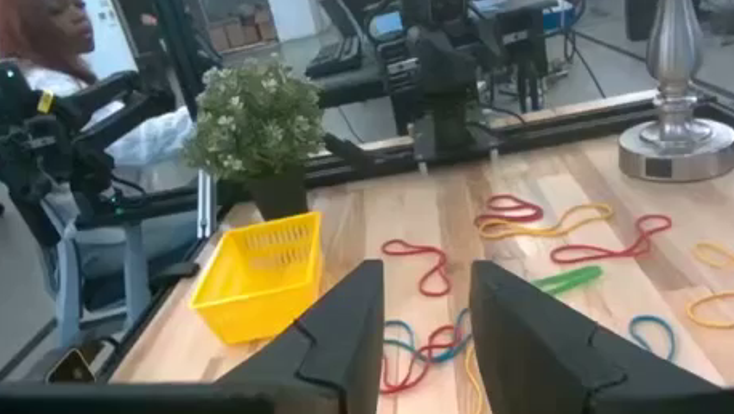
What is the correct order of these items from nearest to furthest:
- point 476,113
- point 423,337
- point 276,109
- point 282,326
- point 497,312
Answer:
point 497,312 → point 423,337 → point 282,326 → point 276,109 → point 476,113

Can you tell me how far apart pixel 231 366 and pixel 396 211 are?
296 mm

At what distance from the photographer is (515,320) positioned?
0.080 meters

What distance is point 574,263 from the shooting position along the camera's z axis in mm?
489

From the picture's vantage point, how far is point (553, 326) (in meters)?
0.075

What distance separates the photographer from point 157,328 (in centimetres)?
55.2

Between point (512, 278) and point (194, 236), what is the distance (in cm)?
79.5

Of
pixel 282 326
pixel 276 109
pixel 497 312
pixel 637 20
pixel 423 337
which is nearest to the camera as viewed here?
pixel 497 312

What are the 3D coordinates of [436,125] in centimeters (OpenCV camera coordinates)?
(10.5, -12.2, 77.6)

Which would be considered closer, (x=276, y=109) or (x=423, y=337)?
(x=423, y=337)

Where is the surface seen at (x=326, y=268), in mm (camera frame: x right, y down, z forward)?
(-45, 68, 584)

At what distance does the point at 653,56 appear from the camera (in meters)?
0.572

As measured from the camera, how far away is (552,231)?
0.547 meters

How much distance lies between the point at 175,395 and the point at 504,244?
0.534 metres

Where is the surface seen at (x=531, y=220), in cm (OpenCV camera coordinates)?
(18.4, 1.5, 57.9)

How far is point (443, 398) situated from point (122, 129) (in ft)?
2.245

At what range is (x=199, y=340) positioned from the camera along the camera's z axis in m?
0.513

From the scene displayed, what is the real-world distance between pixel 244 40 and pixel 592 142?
398.1cm

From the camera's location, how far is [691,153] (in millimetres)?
567

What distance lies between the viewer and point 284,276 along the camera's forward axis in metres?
0.586

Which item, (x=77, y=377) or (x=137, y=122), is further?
(x=137, y=122)

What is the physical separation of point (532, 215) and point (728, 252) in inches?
7.60
